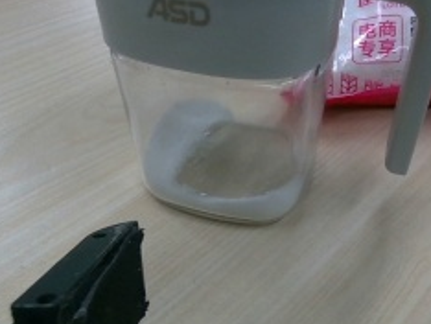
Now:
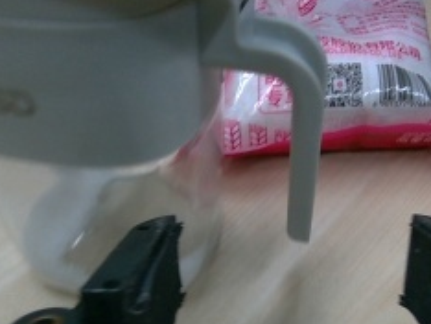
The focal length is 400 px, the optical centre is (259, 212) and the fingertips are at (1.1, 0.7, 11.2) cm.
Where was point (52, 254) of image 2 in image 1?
[167, 175]
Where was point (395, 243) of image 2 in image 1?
out of view
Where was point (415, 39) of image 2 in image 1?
out of view
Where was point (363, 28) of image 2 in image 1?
out of view
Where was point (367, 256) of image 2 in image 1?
out of view
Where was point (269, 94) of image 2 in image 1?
[363, 45]
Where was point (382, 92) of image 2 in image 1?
out of view
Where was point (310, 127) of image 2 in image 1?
out of view
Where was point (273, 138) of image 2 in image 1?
[363, 88]
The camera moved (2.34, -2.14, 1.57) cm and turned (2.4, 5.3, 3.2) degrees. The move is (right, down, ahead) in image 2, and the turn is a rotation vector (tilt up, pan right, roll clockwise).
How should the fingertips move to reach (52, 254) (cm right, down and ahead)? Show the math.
Same point in image 1: (167, 175)
Lens distortion: small
With the camera's turn undone = (167, 175) rotated by (-2.4, -5.3, -3.2) degrees = (126, 197)
Disparity in x = 126 − 52 = 74 px
Pixels from centre = 126 − 259 = -133 px
Depth = (focal length × move right − pixels from centre × move ahead) / disparity = (400 × 2.34 − (-133) × 1.57) / 74 = (936 − (-208.81)) / 74 = 1144.81 / 74 = 15.5 cm
Right of the camera = (x − centre x) × depth / focal length = (52 − 259) × 15.5 / 400 = -8.0 cm
Down from the camera = (y − centre y) × depth / focal length = (254 − 212) × 15.5 / 400 = 1.6 cm
Offset = (right, down, depth) − fingertips = (-8.0, 1.6, 15.5) − (1.1, 0.7, 11.2) = (-9.1, 0.9, 4.3) cm
Is that point where the fingertips would close? no
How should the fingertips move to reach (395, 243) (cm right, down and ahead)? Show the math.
Same point in image 1: out of view, so can't triangulate
Depth by eye ≈ 17.7 cm
Right of the camera = (x − centre x) × depth / focal length = (395 − 259) × 17.7 / 400 = 6.0 cm
Down from the camera = (y − centre y) × depth / focal length = (243 − 212) × 17.7 / 400 = 1.4 cm
Offset = (right, down, depth) − fingertips = (6.0, 1.4, 17.7) − (1.1, 0.7, 11.2) = (4.9, 0.7, 6.5) cm
Is that point where the fingertips would close? no
